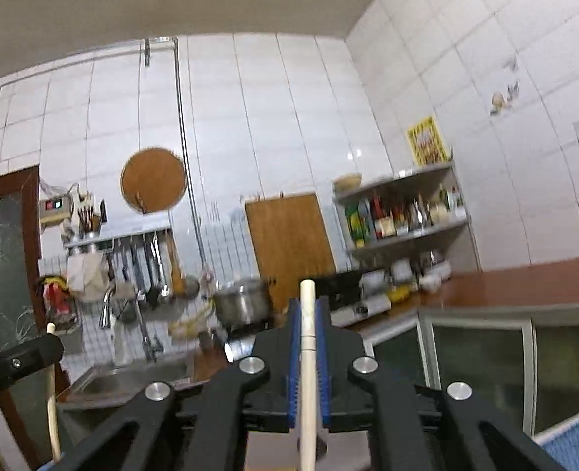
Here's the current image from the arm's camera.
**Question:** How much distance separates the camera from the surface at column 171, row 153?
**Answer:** 1.52 meters

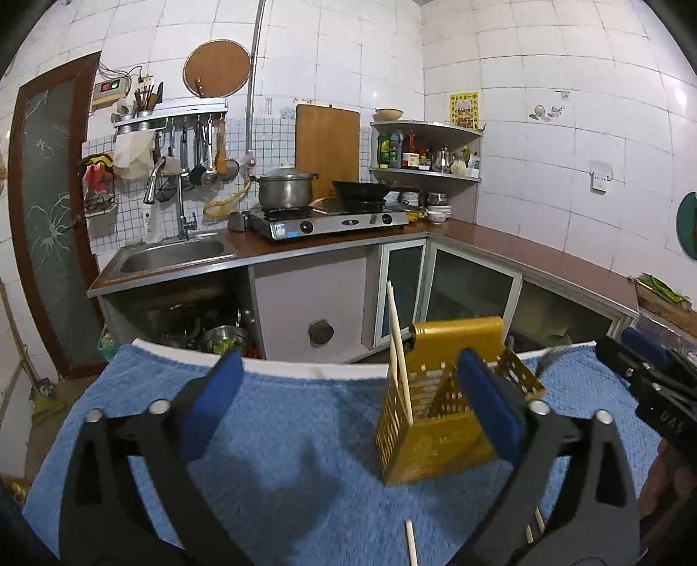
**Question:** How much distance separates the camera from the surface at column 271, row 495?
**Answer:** 0.20 meters

